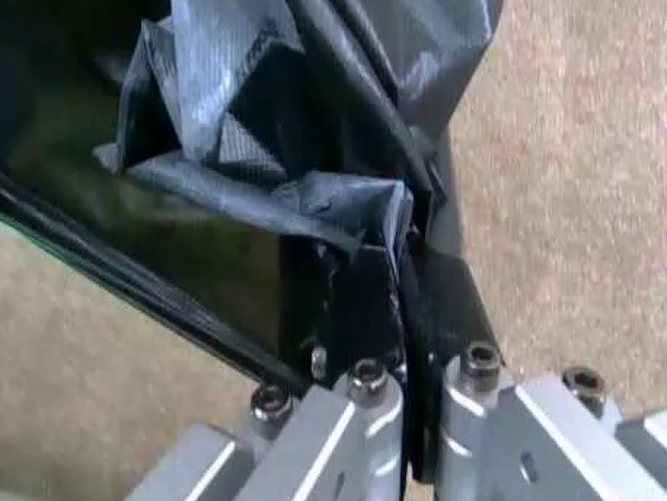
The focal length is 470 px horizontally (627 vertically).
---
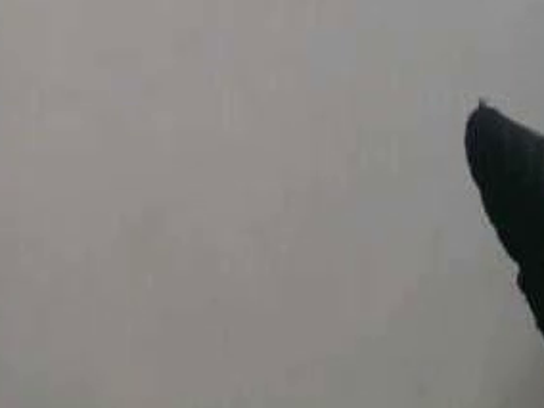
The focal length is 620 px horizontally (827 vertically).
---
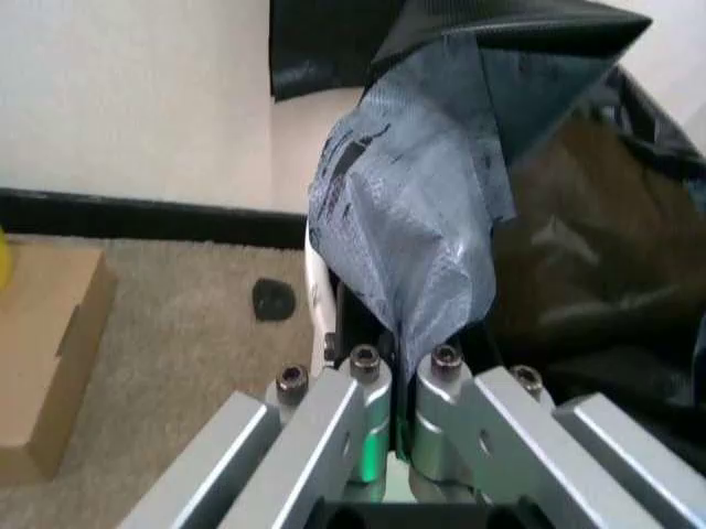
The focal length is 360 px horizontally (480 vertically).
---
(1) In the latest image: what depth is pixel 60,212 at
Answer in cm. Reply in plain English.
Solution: It's 48.9 centimeters away.
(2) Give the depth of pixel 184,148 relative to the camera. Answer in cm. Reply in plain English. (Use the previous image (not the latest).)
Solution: About 43.7 centimeters from the camera.
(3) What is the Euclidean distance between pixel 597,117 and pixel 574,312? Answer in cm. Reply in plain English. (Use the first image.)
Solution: My estimate is 15.3 centimeters.
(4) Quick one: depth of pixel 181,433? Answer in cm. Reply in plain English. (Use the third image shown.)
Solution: It's 39.5 centimeters away.
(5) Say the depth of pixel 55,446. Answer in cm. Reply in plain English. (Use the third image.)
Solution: Estimated at 34.4 centimeters.
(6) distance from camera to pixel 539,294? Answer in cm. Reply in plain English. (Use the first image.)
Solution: Looks like 42.8 centimeters.
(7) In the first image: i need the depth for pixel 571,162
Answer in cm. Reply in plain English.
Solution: It's roughly 45.5 centimeters from the lens.
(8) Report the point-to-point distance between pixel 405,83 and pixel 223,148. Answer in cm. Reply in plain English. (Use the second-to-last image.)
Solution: About 12.4 centimeters, straight-line.
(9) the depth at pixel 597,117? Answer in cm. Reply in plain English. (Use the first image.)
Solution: I'd estimate 46.6 centimeters.
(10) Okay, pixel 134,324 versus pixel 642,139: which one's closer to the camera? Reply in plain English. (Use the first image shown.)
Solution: pixel 134,324
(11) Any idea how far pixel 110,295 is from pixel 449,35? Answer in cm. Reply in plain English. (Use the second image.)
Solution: About 27.0 centimeters.
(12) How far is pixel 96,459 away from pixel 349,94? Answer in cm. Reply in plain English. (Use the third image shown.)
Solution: It comes to 41.2 centimeters.
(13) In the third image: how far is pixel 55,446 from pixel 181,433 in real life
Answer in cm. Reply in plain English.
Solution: I get 11.1 centimeters.
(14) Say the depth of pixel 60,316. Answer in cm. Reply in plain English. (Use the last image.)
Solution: Somewhere near 37.6 centimeters.
